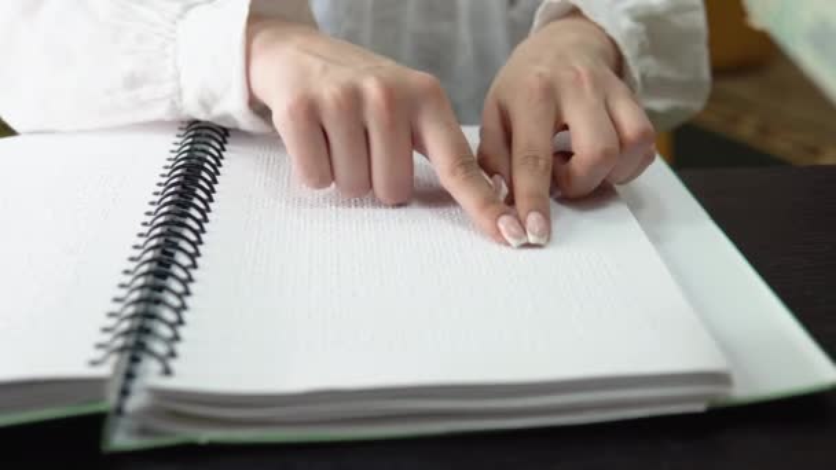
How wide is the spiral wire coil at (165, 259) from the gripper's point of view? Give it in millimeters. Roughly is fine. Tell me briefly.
Just about 32 millimetres.
